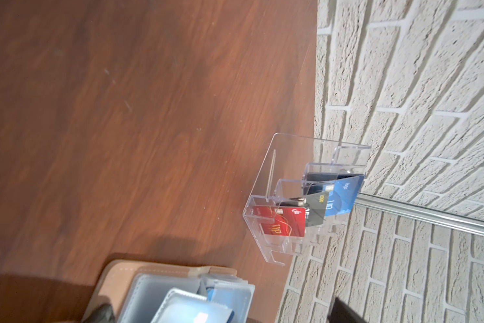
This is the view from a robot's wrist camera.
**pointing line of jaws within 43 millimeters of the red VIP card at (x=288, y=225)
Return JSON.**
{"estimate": false}

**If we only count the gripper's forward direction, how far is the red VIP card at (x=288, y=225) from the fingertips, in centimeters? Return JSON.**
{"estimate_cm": 15.1}

